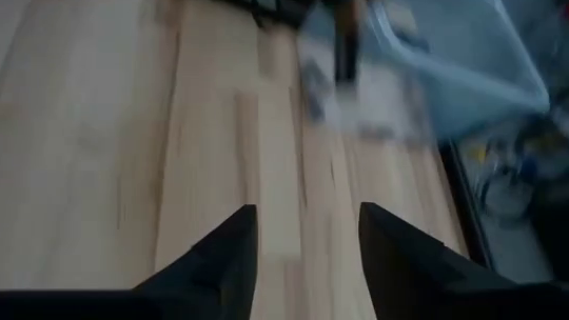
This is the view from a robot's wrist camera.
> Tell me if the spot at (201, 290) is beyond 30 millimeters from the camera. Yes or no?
Yes.
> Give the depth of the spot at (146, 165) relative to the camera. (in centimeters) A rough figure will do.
29 centimeters.
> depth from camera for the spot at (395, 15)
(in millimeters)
629 millimeters.
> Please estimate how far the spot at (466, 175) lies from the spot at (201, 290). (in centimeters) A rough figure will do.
51 centimeters.
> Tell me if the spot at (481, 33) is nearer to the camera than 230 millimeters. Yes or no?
No.
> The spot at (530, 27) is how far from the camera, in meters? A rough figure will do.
3.44 meters.
